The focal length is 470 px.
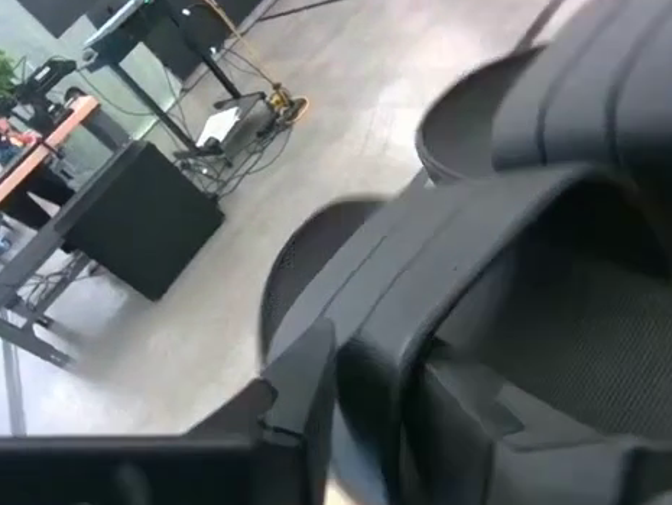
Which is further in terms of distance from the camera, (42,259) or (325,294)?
(42,259)

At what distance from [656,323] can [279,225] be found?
7.386ft

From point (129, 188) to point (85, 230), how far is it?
0.943ft

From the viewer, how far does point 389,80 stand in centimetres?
262.1

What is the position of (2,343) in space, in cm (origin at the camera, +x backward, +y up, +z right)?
(-326.8, -65.8, -241.3)

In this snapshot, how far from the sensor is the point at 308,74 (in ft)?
10.998

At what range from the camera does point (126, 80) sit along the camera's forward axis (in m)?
2.871

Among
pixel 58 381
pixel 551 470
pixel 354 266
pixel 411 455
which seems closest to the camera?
pixel 551 470

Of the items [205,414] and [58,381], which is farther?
[58,381]

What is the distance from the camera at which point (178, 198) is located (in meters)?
2.447

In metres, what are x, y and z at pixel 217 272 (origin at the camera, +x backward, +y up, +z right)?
(-2.385, -0.104, -0.611)

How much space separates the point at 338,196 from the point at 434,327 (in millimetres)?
2136

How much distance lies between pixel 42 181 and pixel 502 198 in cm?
338.5

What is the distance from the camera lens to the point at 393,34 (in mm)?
2977

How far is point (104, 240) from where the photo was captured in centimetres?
228.4

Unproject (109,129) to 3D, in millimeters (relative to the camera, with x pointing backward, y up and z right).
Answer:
(-2665, 711, -1316)

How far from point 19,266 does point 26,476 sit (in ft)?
9.250

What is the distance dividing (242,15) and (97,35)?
2.645m

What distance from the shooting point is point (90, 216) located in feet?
7.247

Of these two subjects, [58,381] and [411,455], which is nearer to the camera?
[411,455]

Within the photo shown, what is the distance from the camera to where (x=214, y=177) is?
2920mm

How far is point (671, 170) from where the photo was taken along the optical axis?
0.117 m

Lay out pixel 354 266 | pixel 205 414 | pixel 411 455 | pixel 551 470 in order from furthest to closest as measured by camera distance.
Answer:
pixel 205 414
pixel 354 266
pixel 411 455
pixel 551 470
